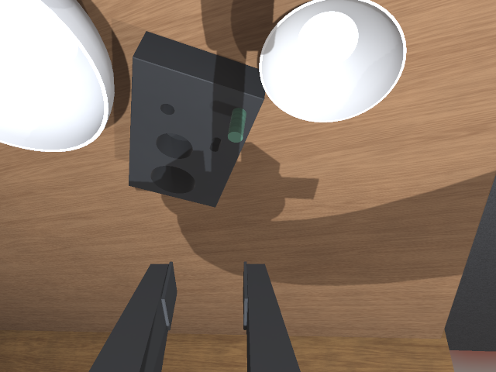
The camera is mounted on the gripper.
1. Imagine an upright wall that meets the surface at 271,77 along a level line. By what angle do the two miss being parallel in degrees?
30
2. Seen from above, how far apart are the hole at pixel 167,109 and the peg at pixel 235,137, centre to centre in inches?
2.0
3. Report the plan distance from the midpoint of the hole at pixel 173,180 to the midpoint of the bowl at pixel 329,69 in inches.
6.7
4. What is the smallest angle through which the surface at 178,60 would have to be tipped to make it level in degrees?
90
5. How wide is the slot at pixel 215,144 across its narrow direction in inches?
0.3
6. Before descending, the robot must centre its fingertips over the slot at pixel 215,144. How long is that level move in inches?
2.9
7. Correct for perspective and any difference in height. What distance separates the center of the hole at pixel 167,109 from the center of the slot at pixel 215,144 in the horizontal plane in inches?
1.8
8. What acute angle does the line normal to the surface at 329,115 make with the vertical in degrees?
67
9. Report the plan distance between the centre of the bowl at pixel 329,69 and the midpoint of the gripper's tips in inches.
1.9
